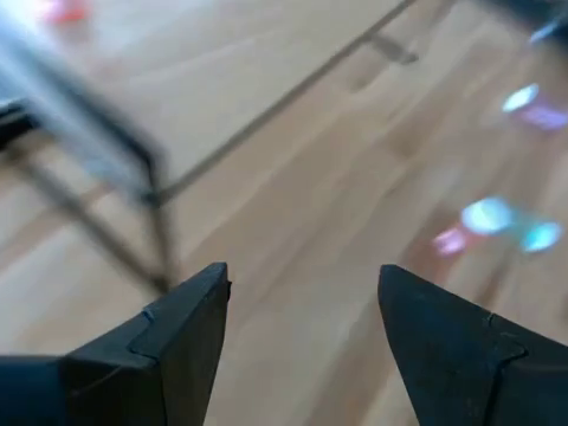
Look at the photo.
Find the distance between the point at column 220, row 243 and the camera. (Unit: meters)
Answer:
0.32m
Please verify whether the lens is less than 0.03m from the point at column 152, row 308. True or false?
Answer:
False
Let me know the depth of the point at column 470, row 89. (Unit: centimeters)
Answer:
48cm
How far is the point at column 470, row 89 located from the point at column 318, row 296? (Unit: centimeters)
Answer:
34cm
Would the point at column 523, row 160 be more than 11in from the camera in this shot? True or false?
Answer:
True
